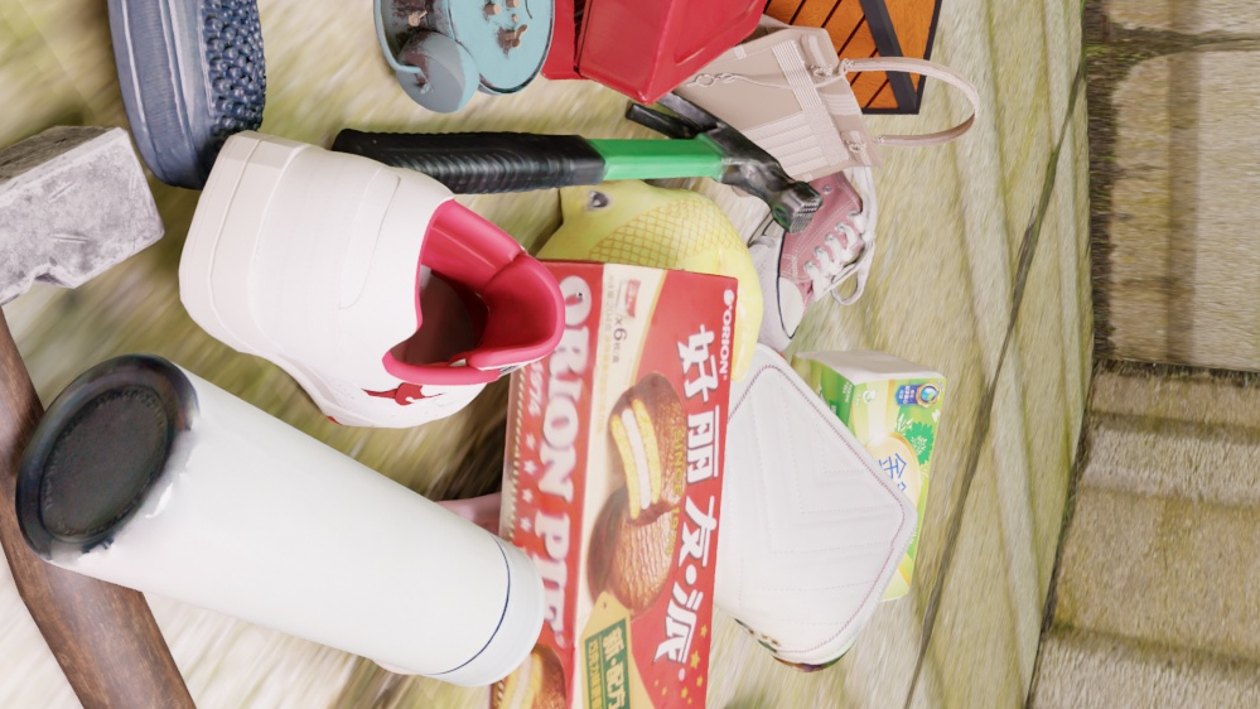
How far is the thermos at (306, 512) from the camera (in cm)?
42.7
